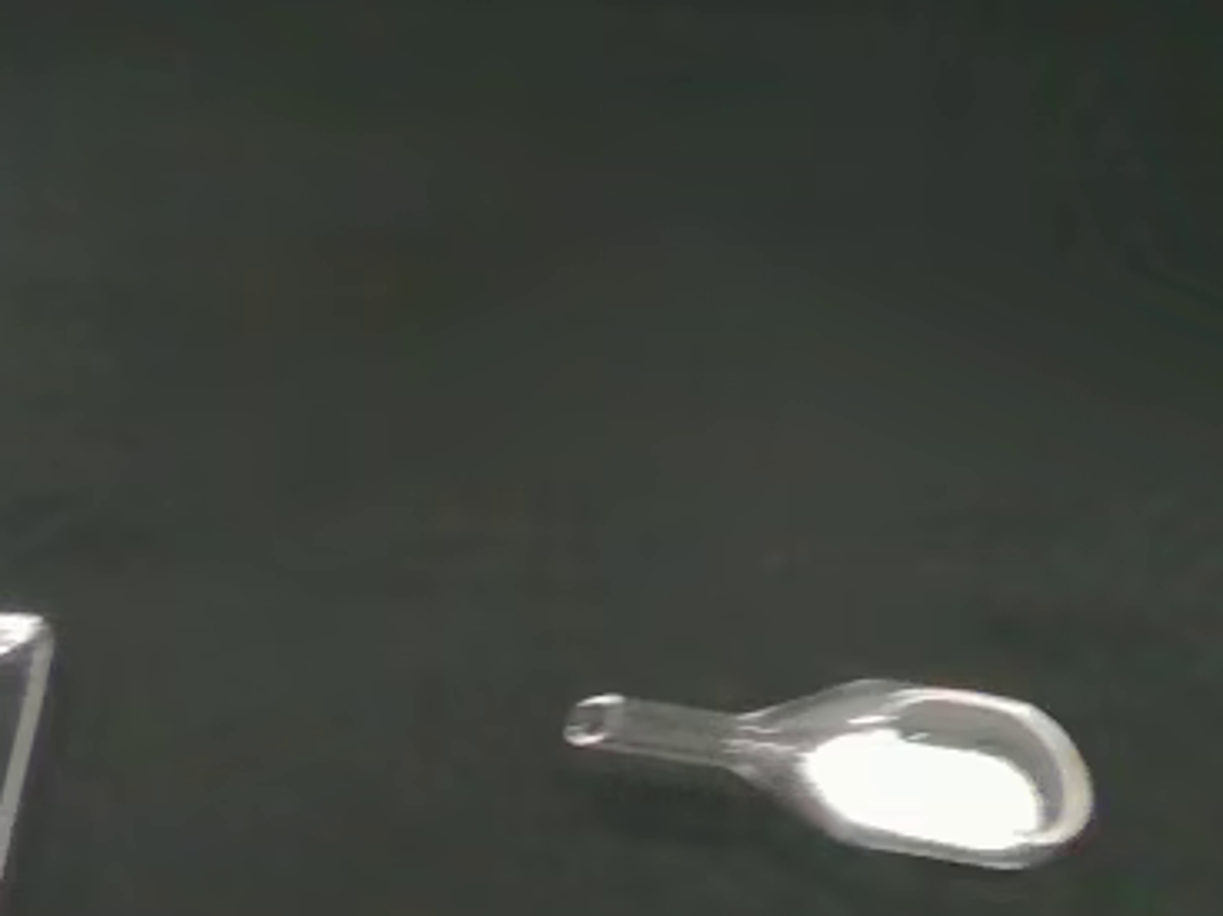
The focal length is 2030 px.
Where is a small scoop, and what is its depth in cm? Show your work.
Location: (848, 764)
Edges: (569, 721), (1093, 795)
Size in pixels = √((1093 - 569)² + (795 - 721)²) = 529 px
Real size ≈ 11.0 cm
Distance from the camera = focal length × real size / size in pixels = 2030 × 11.0 / 529 = 42.2 cm
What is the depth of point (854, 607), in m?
0.468
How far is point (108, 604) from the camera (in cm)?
46.1
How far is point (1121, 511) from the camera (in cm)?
48.8
